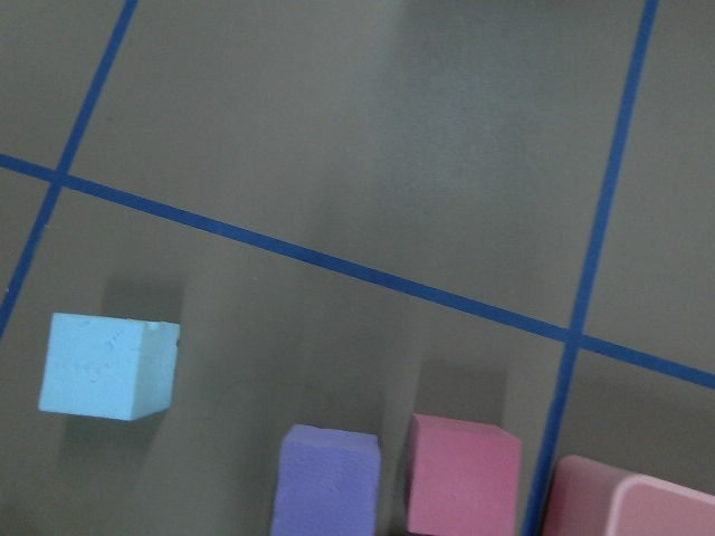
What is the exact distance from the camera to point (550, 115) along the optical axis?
382 mm

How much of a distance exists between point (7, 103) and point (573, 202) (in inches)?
17.25

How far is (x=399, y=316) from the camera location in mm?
362

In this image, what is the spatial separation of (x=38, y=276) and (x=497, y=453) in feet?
1.129

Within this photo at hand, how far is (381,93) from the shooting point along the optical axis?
15.26 inches

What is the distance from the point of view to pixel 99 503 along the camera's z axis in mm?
357

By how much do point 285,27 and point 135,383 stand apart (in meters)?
0.282

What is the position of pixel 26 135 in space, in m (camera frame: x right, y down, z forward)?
(-0.256, -0.101, 0.396)

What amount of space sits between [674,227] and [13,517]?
1.665ft

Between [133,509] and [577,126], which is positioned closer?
[133,509]

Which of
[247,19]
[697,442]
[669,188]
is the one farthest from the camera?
[247,19]

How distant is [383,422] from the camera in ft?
1.158

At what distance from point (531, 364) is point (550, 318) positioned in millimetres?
35

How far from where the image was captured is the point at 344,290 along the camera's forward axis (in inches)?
14.45

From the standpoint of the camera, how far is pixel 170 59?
0.400 metres

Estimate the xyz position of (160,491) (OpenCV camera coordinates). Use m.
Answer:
(-0.137, 0.156, 0.356)

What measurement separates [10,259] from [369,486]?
12.12 inches

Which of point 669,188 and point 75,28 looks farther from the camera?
point 75,28

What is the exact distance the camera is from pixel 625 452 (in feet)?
1.142

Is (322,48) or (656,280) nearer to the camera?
(656,280)

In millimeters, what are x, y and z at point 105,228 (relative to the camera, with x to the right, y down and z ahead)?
(-187, -28, 382)

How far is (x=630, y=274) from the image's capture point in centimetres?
35.8

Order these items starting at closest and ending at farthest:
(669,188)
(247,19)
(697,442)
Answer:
(697,442) < (669,188) < (247,19)
